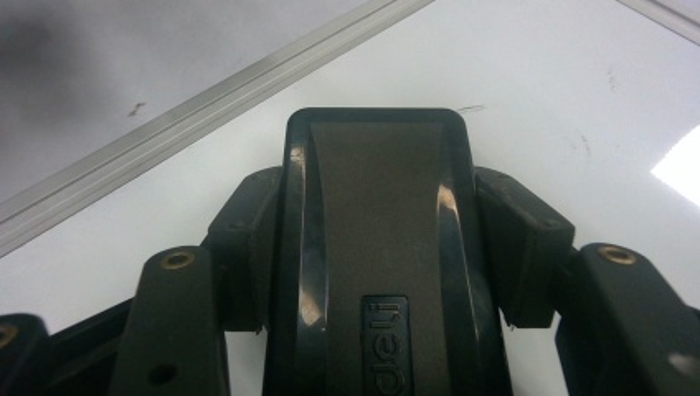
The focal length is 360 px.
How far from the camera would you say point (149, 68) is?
0.515ft

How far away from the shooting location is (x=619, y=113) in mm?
147

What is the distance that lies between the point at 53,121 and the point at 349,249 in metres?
0.140

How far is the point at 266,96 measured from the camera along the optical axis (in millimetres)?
149

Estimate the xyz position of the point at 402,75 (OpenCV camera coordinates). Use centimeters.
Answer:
(2.2, -5.2, 15.3)

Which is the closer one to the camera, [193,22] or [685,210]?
[685,210]

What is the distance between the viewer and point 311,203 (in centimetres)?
8.5

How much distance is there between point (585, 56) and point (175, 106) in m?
0.181

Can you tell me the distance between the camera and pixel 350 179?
3.44 inches

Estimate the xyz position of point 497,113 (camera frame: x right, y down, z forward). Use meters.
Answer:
(0.060, -0.034, 0.146)

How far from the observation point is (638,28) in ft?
0.552

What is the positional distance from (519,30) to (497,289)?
142 mm

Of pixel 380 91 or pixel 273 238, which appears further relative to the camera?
pixel 380 91

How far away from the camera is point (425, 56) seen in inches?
6.25

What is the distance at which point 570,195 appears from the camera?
0.128m

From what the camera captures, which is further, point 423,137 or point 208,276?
point 423,137

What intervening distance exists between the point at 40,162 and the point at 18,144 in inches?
0.53

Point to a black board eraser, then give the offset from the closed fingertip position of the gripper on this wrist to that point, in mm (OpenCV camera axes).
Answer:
(375, 248), offset (-3, 5, -33)
